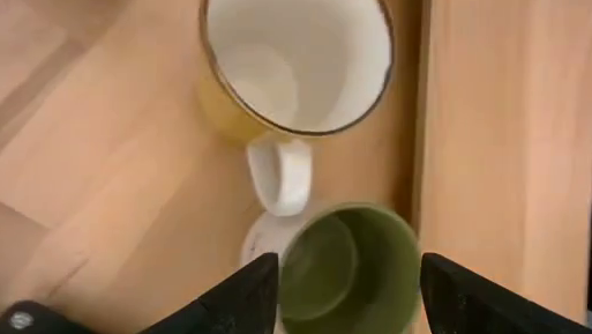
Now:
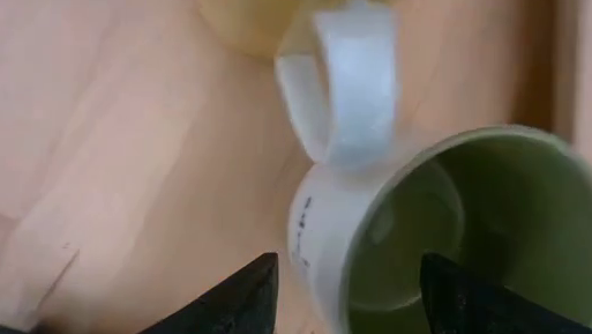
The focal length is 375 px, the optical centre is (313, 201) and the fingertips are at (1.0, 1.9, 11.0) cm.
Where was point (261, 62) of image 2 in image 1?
[235, 145]
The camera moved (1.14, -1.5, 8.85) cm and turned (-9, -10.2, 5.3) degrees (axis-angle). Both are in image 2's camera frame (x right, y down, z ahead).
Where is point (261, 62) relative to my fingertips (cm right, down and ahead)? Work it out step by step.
Same point in image 1: (235, 145)
Lens distortion: small
Corrected for the turn = (235, 145) rotated by (9, 10.2, -5.3) degrees = (294, 89)
Parallax in x = 294 - 261 = 33 px
Pixels from centre = 294 - 313 = -19 px
Depth = (focal length × move right - pixels from centre × move ahead) / parallax = (375 × 1.14 - (-19) × 8.85) / 33 = (427.5 - (-168.15)) / 33 = 595.65 / 33 = 18.1 cm
Right of the camera = (x - centre x) × depth / focal length = (261 - 313) × 18.1 / 375 = -2.5 cm
Down from the camera = (y - centre y) × depth / focal length = (62 - 201) × 18.1 / 375 = -6.7 cm
From the fingertips = (right, down, depth) - fingertips = (-2.5, -6.7, 18.1) - (1.0, 1.9, 11.0) = (-3.5, -8.6, 7.1) cm
Would the fingertips close on that exact spot? no
